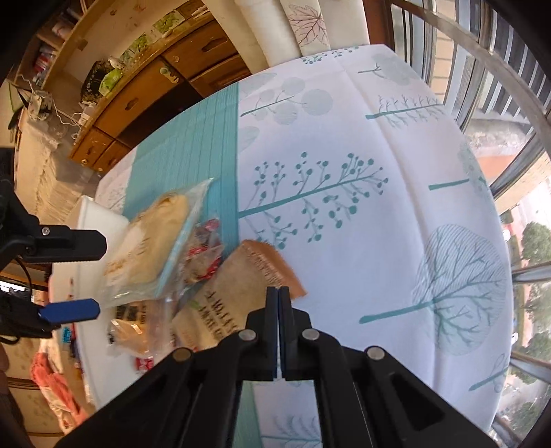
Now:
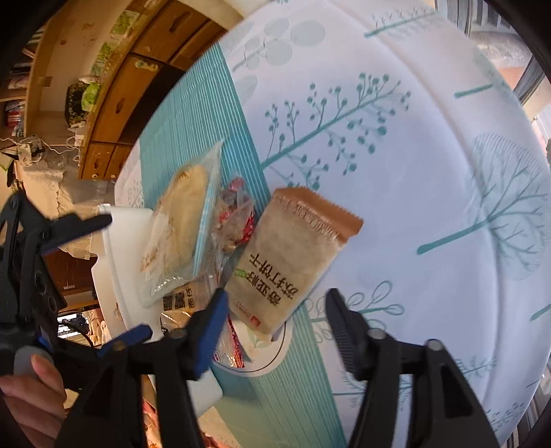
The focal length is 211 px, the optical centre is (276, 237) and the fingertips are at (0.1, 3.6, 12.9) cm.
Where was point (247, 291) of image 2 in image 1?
[196, 322]
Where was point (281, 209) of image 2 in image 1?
[244, 257]
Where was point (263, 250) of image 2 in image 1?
[219, 290]
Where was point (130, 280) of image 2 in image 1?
[91, 278]
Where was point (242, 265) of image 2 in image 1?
[198, 298]
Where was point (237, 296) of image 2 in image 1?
[186, 325]
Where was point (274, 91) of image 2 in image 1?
[270, 149]
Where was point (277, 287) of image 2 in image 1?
[223, 325]
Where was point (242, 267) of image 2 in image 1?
[197, 300]
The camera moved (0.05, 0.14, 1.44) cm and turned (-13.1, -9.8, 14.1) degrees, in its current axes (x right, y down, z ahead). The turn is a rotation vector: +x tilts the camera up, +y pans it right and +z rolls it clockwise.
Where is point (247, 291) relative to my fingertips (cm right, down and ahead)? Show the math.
Same point in image 1: (196, 322)
Lens distortion: too large to triangulate
Depth by eye ≈ 15.6 cm
Right of the camera = (x - centre x) · depth / focal length = (247 - 276) · 15.6 / 211 = -2.1 cm
Down from the camera = (y - centre y) · depth / focal length = (291 - 237) · 15.6 / 211 = 4.0 cm
Offset = (right, down, depth) - fingertips = (-2.1, 4.0, 15.6) - (0.1, 3.6, 12.9) = (-2.2, 0.4, 2.7) cm
Between the fingers? no
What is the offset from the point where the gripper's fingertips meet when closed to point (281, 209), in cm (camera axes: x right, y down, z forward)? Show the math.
Same point in image 1: (244, 257)
Lens distortion: small
With the camera's turn undone = (244, 257) rotated by (13.1, 9.8, -14.1) degrees = (280, 212)
Shift in y = 212 - 209 = 3 px, too small to triangulate
Depth by eye ≈ 13.9 cm
Right of the camera = (x - centre x) · depth / focal length = (281 - 276) · 13.9 / 211 = 0.3 cm
Down from the camera = (y - centre y) · depth / focal length = (209 - 237) · 13.9 / 211 = -1.8 cm
Offset = (right, down, depth) - fingertips = (0.3, -1.8, 13.9) - (0.1, 3.6, 12.9) = (0.2, -5.4, 1.0) cm
Between the fingers? no
